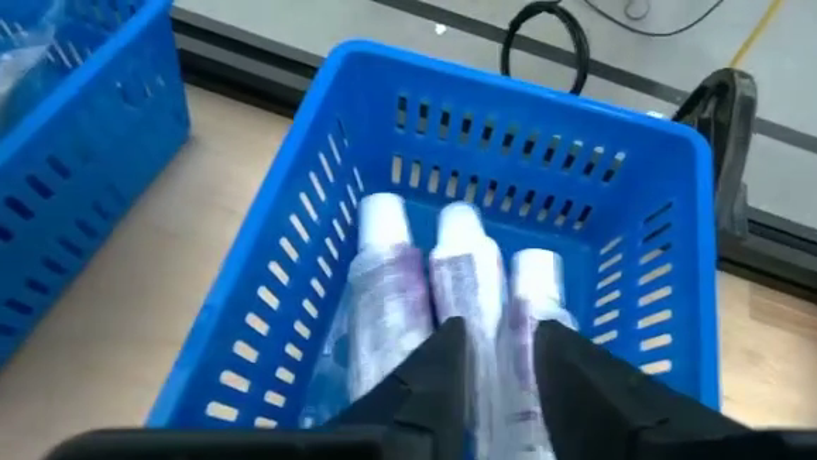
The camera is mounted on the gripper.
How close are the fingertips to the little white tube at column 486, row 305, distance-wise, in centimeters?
2.4

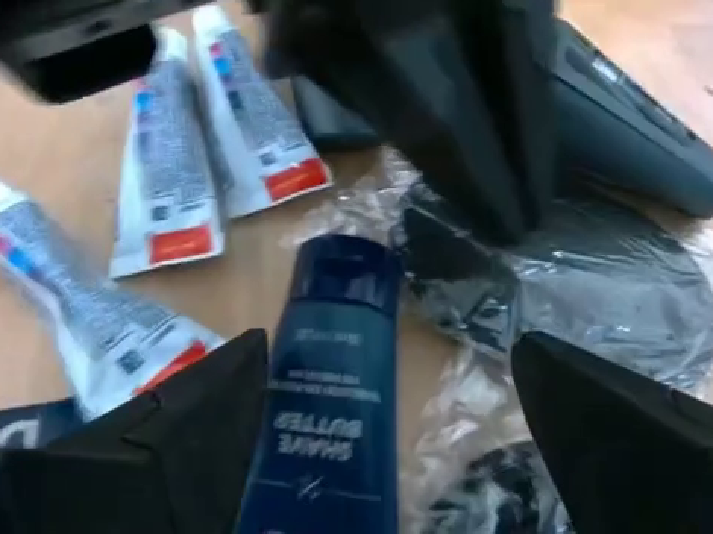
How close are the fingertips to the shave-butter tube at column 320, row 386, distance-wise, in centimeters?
1.7

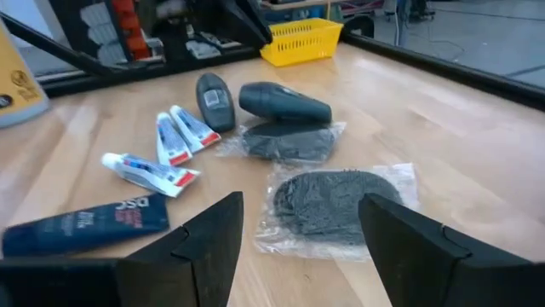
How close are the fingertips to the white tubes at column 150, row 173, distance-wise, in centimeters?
18.3

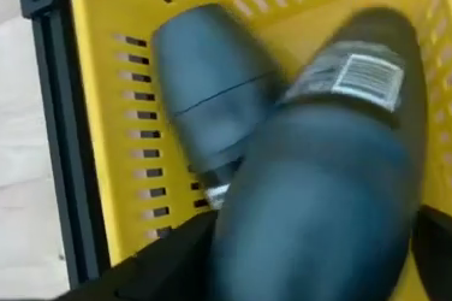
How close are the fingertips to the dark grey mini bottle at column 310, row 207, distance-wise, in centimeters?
3.5

